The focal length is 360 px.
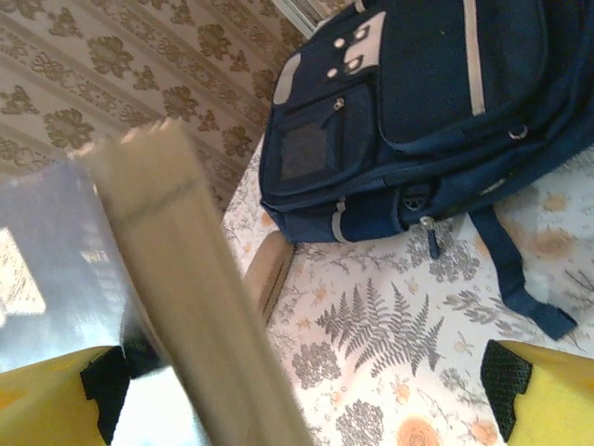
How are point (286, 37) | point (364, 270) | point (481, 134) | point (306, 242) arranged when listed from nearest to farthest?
point (481, 134) → point (364, 270) → point (306, 242) → point (286, 37)

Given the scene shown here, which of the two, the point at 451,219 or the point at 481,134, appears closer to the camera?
the point at 481,134

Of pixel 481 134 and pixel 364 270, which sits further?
pixel 364 270

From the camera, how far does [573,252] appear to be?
28.8cm

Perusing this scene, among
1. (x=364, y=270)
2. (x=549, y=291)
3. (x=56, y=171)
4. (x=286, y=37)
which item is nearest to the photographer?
(x=56, y=171)

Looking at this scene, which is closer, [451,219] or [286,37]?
[451,219]

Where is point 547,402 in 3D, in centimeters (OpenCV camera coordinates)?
(4.9, 3.6, 7.1)

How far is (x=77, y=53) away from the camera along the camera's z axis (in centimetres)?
57.5

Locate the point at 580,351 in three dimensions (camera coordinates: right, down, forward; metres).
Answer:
(0.204, 0.094, 0.260)

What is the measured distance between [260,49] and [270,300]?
547 millimetres

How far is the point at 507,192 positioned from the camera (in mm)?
327

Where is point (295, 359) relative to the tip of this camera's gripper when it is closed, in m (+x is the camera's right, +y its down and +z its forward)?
(-0.006, 0.131, 0.349)

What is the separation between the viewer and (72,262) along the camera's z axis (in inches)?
3.34

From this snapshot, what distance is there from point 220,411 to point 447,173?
1.077 ft

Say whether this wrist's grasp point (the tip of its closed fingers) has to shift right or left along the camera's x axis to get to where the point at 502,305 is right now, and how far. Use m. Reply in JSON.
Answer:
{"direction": "right", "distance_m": 0.173}

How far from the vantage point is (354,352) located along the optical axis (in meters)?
0.39

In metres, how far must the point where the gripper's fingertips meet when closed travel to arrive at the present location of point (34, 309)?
0.08

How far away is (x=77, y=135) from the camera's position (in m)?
0.59

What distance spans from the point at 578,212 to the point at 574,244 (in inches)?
1.13

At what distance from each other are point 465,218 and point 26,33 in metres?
0.66

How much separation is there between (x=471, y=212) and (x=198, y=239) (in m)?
0.33

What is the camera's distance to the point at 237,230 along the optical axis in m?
0.66

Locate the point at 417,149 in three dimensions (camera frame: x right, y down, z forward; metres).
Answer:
(0.115, -0.072, 0.354)

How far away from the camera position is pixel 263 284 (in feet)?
1.60

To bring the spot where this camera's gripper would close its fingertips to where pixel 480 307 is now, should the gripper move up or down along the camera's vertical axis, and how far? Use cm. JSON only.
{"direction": "down", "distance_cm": 3.9}

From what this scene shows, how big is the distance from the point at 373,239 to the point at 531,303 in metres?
0.18

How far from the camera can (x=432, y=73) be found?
37.1cm
